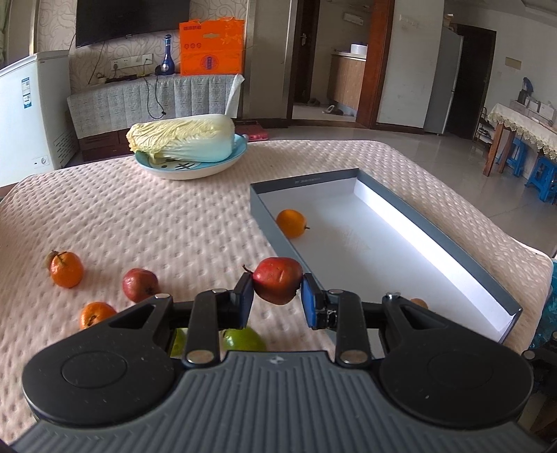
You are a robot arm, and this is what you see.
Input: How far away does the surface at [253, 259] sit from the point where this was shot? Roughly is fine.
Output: 0.3 m
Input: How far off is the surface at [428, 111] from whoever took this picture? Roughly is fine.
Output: 2.7 m
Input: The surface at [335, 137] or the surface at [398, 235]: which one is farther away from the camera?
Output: the surface at [335, 137]
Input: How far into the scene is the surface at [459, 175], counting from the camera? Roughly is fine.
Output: 1.9 m
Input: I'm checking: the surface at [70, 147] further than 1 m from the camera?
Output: yes
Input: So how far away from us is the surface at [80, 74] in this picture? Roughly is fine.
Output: 1.4 m
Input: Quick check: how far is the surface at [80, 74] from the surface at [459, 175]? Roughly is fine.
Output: 3.4 m
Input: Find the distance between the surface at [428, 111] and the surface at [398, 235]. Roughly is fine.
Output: 3.2 m
